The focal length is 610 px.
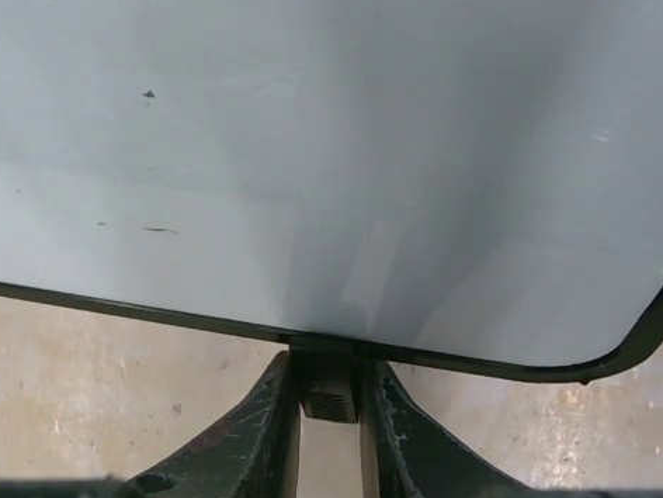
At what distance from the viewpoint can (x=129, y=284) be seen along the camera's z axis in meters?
0.13

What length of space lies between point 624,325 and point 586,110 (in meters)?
0.05

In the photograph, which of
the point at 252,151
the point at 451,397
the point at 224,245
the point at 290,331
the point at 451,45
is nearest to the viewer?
the point at 451,45

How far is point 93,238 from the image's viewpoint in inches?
4.46

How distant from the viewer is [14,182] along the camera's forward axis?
0.338ft

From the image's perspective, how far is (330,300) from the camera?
112 mm

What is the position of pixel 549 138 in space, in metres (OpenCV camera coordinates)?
(0.025, -0.012, 0.069)

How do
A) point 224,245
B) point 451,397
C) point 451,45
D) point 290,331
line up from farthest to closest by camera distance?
point 451,397 → point 290,331 → point 224,245 → point 451,45

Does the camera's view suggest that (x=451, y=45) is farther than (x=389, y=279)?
No

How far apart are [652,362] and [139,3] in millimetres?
139

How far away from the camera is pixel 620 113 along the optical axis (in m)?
0.06

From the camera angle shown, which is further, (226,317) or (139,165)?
(226,317)

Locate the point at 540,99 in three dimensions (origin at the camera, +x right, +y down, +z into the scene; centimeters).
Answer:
(2.2, -1.6, 6.5)

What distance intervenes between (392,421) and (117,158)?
0.191ft

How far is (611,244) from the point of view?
0.08 metres

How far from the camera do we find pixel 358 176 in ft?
0.27

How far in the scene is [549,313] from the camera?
9.8cm

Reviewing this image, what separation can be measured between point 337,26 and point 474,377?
0.11 metres

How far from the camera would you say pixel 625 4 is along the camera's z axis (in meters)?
0.05

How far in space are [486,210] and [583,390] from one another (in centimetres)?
8.9

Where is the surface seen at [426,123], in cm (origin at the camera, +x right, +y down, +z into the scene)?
(1.1, -1.5, 7.2)

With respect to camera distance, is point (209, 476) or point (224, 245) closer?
point (209, 476)

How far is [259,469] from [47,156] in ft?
0.19
